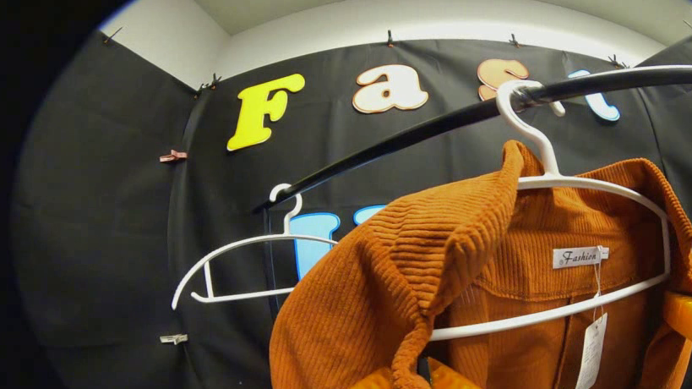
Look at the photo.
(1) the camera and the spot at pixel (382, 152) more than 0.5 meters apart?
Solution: no
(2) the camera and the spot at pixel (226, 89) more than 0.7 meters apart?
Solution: yes
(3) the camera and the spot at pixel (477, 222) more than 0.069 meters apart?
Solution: yes
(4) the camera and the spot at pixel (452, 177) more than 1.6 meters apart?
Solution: no
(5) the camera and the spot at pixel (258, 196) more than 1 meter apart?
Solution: no
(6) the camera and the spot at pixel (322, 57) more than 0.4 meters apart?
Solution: yes
